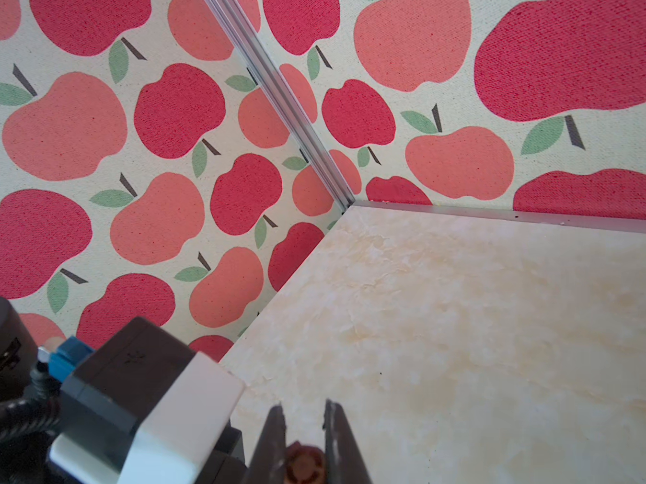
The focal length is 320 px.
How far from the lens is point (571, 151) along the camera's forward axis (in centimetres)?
41.9

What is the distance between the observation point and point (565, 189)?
1.498 feet

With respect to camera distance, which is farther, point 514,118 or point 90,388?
point 514,118

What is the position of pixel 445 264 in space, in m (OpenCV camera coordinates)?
(0.188, 0.033, 0.510)

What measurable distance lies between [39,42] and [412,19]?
575 millimetres

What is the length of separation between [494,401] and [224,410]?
34.0 centimetres

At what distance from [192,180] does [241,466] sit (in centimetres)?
59.1

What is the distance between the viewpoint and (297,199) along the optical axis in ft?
2.61

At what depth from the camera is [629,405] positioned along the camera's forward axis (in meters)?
0.29

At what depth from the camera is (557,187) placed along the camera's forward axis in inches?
18.17

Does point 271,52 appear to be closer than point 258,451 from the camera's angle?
No

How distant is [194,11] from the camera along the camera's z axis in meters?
0.61

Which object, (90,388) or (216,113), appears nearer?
(90,388)

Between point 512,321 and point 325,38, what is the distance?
0.50m

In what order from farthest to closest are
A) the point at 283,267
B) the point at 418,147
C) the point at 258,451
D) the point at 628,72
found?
the point at 283,267 → the point at 418,147 → the point at 628,72 → the point at 258,451

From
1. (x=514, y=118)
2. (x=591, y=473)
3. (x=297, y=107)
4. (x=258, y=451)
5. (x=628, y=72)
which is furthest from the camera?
(x=297, y=107)

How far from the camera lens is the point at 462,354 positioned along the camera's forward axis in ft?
1.31

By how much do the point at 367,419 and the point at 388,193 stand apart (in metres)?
0.46

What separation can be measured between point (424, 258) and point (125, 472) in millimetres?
505

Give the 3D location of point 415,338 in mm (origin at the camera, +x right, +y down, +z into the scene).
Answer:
(125, 123, 449)

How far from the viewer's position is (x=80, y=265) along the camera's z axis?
55.5cm

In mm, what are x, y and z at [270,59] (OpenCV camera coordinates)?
(-115, -369, 684)

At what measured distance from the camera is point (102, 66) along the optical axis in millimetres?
535
